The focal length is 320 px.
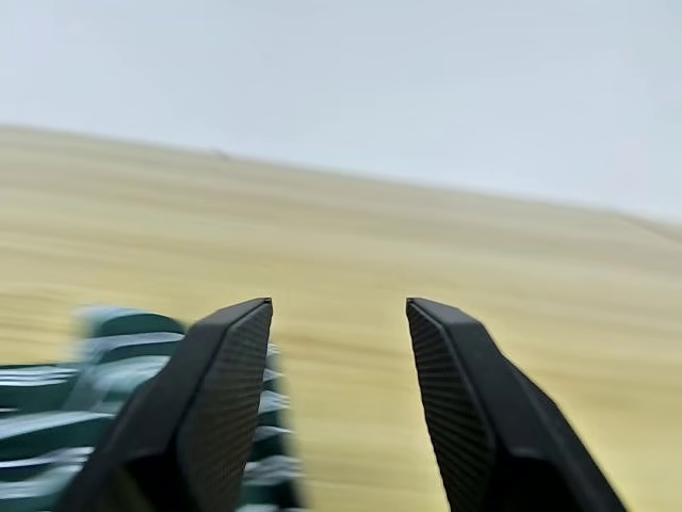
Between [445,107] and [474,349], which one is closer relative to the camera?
[474,349]

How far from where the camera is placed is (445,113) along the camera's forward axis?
0.472 meters

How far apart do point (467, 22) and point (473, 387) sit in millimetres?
522

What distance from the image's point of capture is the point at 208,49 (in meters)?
0.451

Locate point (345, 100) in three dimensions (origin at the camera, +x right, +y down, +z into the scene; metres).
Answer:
(0.007, -0.255, 0.471)

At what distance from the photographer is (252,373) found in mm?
84

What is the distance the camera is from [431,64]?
44.4 centimetres

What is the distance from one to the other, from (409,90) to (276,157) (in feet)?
0.746

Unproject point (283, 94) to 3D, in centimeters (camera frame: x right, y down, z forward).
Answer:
(-8.4, -26.6, 47.4)

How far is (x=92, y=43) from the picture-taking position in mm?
454

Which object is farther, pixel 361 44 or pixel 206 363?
pixel 361 44

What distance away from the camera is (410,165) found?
515 mm

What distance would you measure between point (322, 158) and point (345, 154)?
3.9 cm

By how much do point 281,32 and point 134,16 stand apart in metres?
0.204

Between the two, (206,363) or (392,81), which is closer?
(206,363)

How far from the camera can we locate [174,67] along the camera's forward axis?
18.31 inches

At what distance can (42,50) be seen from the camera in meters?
0.464

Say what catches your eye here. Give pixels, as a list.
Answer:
- T-shirt [95, 351]
